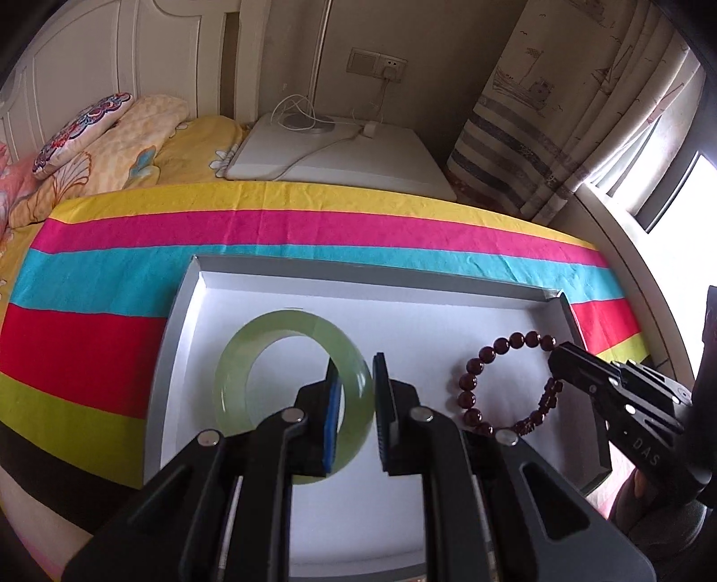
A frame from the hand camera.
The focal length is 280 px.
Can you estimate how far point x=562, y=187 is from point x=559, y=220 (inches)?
3.6 in
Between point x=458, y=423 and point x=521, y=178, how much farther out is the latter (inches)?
16.7 in
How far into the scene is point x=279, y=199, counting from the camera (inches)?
9.2 in
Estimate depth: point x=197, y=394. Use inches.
4.9 in
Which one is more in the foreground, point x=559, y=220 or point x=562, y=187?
point x=562, y=187
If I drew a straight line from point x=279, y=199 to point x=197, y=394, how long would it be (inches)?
7.0 in
